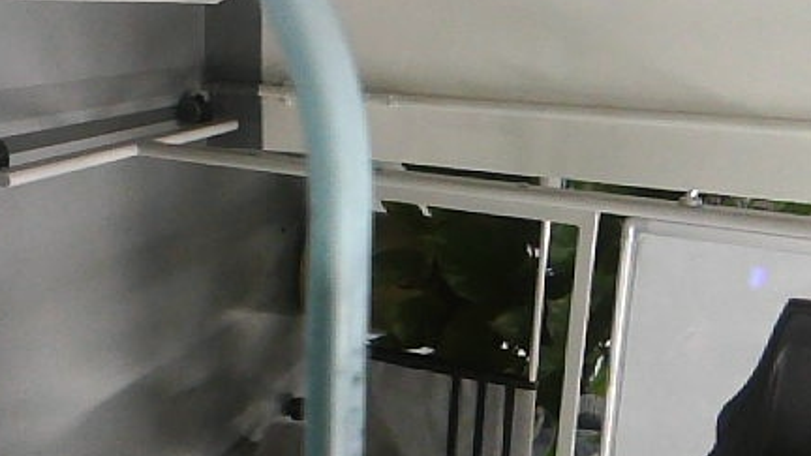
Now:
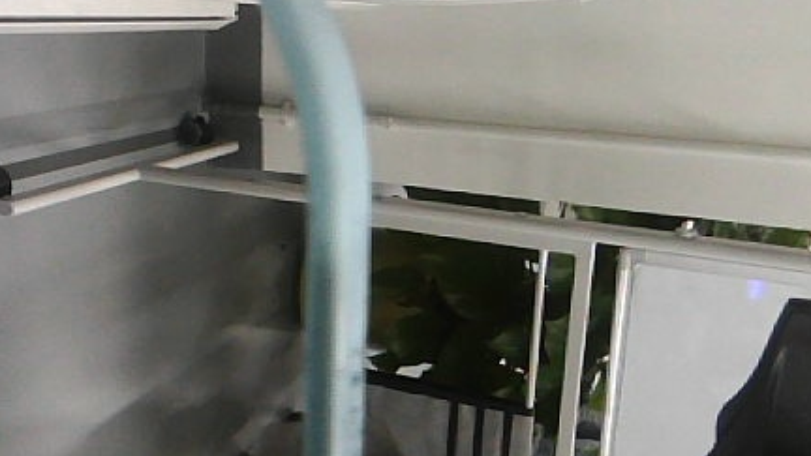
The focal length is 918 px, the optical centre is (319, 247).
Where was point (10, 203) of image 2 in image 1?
[7, 175]
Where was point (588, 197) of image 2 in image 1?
[590, 174]
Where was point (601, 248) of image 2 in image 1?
[605, 219]
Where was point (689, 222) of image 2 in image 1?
[693, 193]
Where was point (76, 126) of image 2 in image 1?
[74, 101]
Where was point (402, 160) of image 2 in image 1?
[403, 138]
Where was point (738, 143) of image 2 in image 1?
[743, 116]
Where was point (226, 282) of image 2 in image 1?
[225, 264]
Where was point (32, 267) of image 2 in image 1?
[29, 242]
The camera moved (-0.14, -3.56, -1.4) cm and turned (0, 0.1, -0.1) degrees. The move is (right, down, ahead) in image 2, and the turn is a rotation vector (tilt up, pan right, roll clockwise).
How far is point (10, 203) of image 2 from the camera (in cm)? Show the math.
Same point in image 1: (7, 175)
Lens distortion: small
Without the rotation = (7, 175) rotated by (0, -0.1, 0.1) degrees = (5, 174)
Shift in y = 174 - 203 = -29 px
Pixels from centre = 174 - 247 = -73 px
Depth = (focal length × move down - pixels from centre × move ahead) / shift = (918 × (-3.56) - (-73) × (-1.4)) / (-29) = (-3268.08 - 102.2) / (-29) = -3370.28 / (-29) = 116.2 cm
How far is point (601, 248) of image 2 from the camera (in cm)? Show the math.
Same point in image 1: (605, 219)
Lens distortion: small
Without the rotation = (605, 219) rotated by (0, -0.1, 0.1) degrees = (603, 220)
Shift in y = 220 - 248 = -28 px
Pixels from centre = 220 - 247 = -27 px
Depth = (focal length × move down - pixels from centre × move ahead) / shift = (918 × (-3.56) - (-27) × (-1.4)) / (-28) = (-3268.08 - 37.8) / (-28) = -3305.88 / (-28) = 118.1 cm
